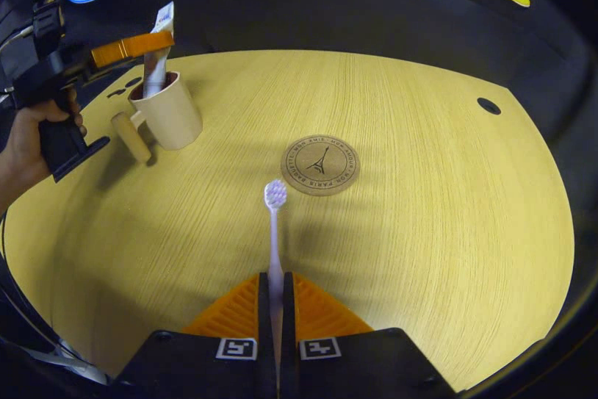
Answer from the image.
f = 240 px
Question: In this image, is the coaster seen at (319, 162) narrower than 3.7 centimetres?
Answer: No.

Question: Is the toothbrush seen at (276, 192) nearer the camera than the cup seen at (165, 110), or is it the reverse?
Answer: toothbrush

